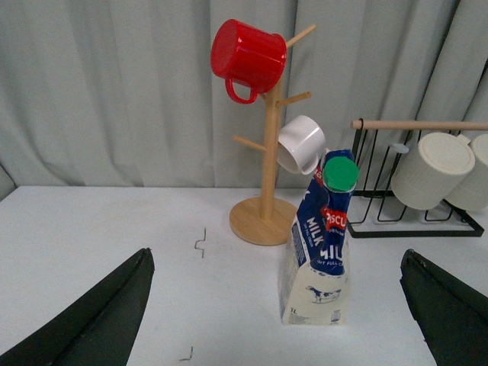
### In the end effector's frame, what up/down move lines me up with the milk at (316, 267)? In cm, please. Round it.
14 down

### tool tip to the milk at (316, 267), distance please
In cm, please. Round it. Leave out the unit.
21

